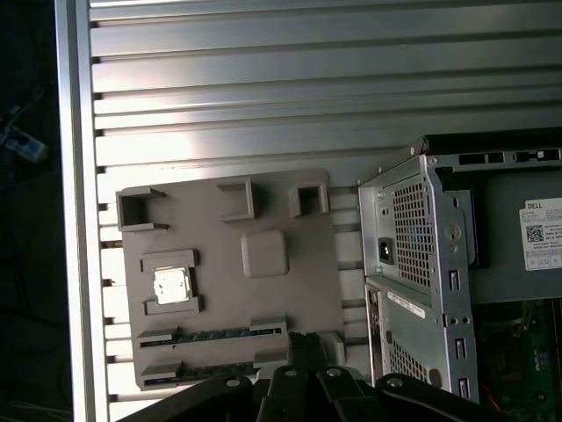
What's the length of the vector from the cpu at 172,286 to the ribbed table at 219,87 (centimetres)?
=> Straight line: 21.4 centimetres.
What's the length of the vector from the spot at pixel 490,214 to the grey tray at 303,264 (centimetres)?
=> Straight line: 19.0 centimetres.
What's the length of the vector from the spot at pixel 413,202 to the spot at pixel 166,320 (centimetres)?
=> Straight line: 26.4 centimetres.
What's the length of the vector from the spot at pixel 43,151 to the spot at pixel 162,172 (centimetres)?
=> Straight line: 106.4 centimetres.
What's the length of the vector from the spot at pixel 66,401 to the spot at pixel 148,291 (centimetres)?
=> Straight line: 113.2 centimetres.
